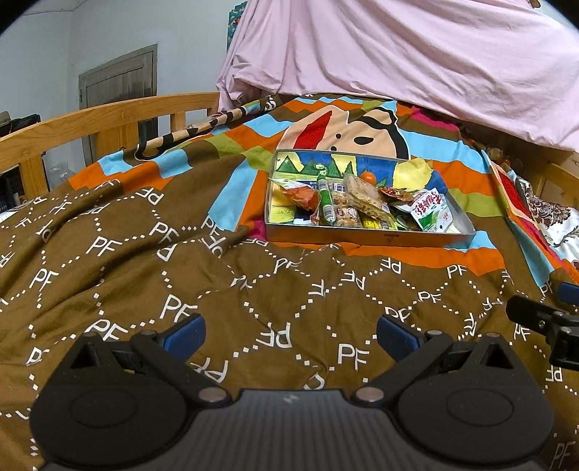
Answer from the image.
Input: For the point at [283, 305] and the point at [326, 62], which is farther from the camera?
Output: The point at [326, 62].
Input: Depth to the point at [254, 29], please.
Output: 71.8 cm.
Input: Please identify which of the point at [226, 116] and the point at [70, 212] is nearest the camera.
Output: The point at [70, 212].
